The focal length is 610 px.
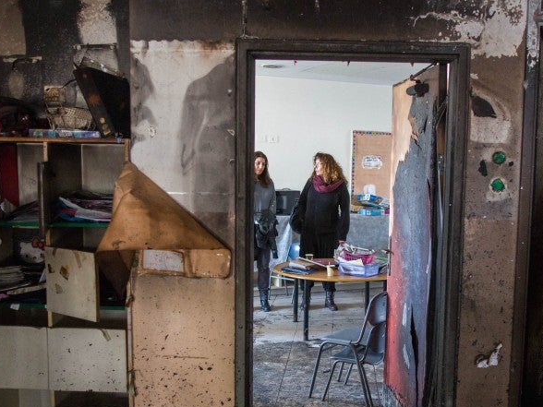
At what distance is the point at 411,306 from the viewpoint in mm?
3616

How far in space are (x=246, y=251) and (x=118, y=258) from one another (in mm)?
652

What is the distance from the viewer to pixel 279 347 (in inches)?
214

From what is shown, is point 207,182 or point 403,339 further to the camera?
point 403,339

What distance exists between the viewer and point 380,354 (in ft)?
13.2

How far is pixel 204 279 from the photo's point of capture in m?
3.13

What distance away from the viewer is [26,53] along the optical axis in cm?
351

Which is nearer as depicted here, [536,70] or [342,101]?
[536,70]

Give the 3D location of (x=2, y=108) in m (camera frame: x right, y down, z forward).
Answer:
(-1.33, -0.47, 3.23)

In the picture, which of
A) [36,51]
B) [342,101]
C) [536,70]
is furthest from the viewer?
[342,101]

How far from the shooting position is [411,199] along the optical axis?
368cm

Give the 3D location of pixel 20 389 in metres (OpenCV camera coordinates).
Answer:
(-1.41, 1.05, 3.56)

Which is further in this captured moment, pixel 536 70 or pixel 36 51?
pixel 36 51

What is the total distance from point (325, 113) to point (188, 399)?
21.4 feet

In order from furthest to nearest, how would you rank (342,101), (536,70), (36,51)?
1. (342,101)
2. (36,51)
3. (536,70)

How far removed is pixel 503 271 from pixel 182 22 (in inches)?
78.7

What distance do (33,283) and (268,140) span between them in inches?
233

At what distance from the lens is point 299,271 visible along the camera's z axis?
5.10 m

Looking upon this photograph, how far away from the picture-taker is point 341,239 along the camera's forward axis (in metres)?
6.51

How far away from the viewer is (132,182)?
3.04 meters

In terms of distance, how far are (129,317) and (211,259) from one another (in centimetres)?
52

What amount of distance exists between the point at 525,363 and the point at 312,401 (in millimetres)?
1656

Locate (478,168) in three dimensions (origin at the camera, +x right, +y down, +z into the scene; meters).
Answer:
(1.02, -0.17, 2.96)
